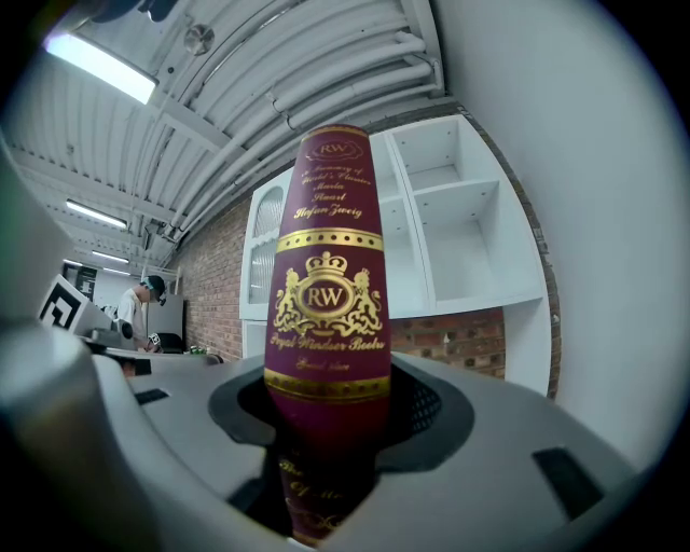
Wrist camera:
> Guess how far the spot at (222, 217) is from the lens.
Approx. 165.9 cm.
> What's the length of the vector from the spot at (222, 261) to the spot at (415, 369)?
Approx. 184.7 cm.
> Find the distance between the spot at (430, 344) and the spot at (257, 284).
Approx. 73.0 cm.
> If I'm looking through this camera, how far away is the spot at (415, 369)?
Approx. 7.1 cm.
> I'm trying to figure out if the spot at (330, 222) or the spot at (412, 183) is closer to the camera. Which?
The spot at (330, 222).
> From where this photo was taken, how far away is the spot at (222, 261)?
Approx. 141.3 cm.
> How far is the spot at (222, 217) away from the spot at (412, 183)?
Approx. 207.3 cm.
